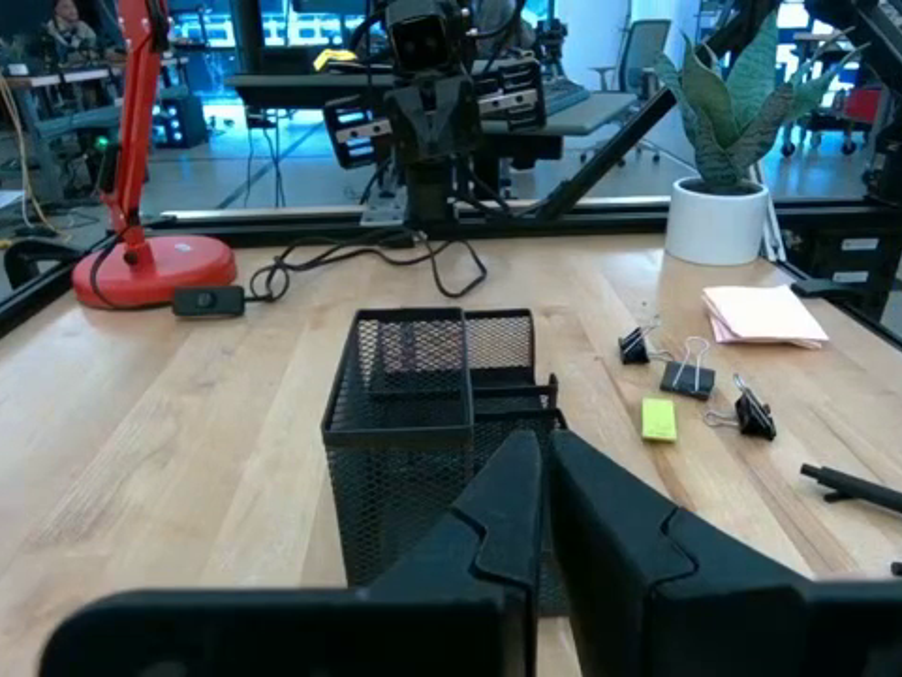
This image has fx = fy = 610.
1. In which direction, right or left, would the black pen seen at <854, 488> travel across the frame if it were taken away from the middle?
Right.
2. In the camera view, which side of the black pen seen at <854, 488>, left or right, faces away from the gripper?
Right.
